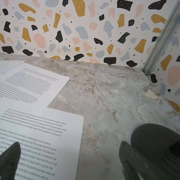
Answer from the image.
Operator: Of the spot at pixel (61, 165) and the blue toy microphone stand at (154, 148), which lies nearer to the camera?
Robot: the spot at pixel (61, 165)
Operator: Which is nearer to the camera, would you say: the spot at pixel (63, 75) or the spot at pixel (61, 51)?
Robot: the spot at pixel (63, 75)
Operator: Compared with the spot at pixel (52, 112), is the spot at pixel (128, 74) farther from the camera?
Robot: yes
